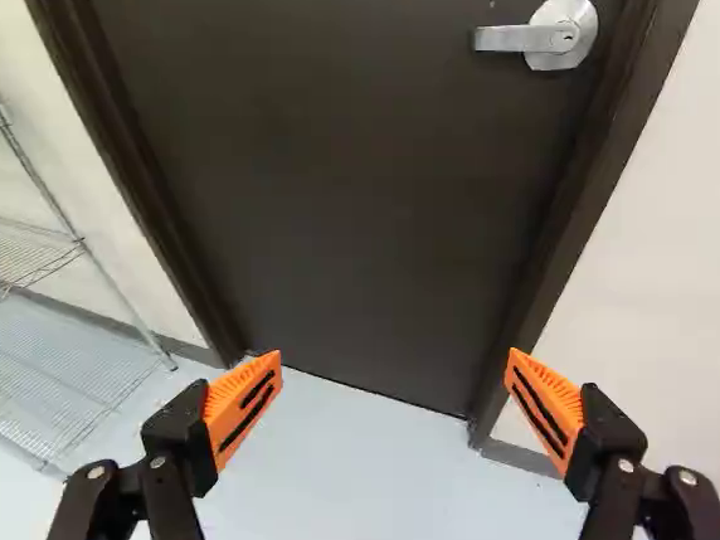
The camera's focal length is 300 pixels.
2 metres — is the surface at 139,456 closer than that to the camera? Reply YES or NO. YES
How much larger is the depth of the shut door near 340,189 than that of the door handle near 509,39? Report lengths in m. Estimated 0.222 metres.
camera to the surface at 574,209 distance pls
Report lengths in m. It's roughly 0.391 metres from the lens.
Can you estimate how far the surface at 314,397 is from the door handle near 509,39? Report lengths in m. That's roughly 0.973 metres.
